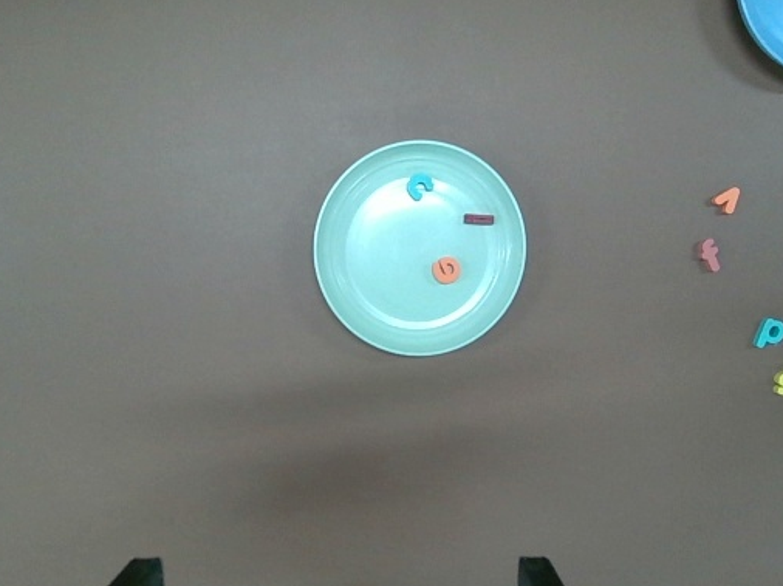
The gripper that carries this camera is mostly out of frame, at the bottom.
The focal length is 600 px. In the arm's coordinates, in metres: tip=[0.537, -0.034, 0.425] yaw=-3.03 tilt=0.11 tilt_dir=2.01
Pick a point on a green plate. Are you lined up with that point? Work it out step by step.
Green plate: at (392, 217)
Spot straight below the gripper: (355, 329)
Offset right in the picture ≈ 0.038 m
Offset up in the picture ≈ 0.103 m
Picture right, in the arm's axes = (cos(yaw), sin(yaw)) = (cos(-3.03), sin(-3.03)) = (-0.994, -0.111)
Picture up, in the arm's axes = (-sin(yaw), cos(yaw)) = (0.111, -0.994)
Move = offset right * picture right + offset up * picture up = 0.038 * (-0.994, -0.111) + 0.103 * (0.111, -0.994) = (-0.026, -0.107) m
Target = tip + move = (0.537, -0.034) + (-0.026, -0.107) = (0.511, -0.141) m
Length of the move = sqrt((-0.026)^2 + (-0.107)^2) = 0.110 m
Lined up (within 0.02 m)? 0.110 >= 0.02, so no
